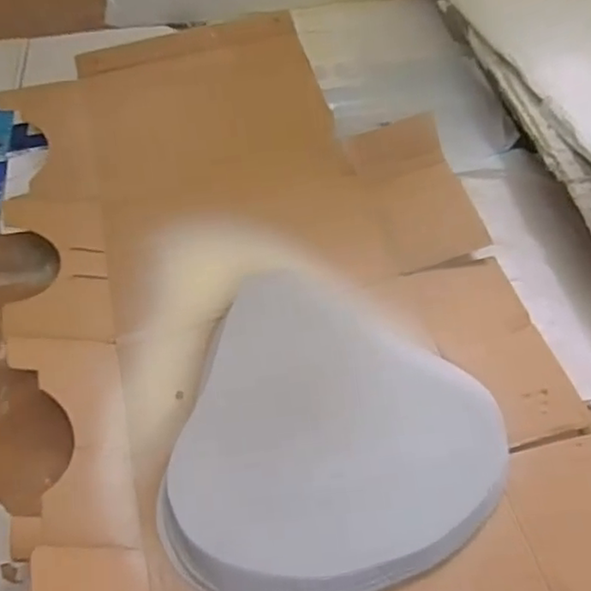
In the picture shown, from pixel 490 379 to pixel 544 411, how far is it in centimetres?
6.5

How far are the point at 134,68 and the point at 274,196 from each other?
320 millimetres

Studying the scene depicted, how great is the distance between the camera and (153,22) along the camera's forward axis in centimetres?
114.7

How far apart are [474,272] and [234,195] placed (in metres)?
0.33

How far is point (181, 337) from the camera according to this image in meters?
0.74

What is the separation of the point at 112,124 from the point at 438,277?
0.52 m

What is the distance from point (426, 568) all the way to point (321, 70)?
0.81 meters

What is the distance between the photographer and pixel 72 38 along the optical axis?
115.2 centimetres

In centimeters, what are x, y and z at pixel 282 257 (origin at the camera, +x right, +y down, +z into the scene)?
(-1.7, -4.8, 80.6)

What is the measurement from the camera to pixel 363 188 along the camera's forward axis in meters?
0.87

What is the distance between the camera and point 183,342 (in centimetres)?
74.2

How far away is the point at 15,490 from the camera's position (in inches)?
25.46

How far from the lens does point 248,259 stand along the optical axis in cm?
80.7

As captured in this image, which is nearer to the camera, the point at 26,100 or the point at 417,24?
the point at 26,100

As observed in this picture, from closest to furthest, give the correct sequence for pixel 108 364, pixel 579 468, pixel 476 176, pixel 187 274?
pixel 579 468 < pixel 108 364 < pixel 187 274 < pixel 476 176

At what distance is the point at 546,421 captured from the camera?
677 mm

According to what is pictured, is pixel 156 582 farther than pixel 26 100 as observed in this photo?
No

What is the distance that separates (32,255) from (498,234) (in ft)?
2.04

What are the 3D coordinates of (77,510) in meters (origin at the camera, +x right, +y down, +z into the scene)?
(-0.214, 0.211, 0.604)

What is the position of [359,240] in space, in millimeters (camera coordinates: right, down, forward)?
(83, -72, 829)

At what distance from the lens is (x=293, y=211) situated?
0.85m

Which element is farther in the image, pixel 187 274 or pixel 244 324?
pixel 187 274

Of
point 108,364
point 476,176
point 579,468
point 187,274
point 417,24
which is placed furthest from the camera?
point 417,24
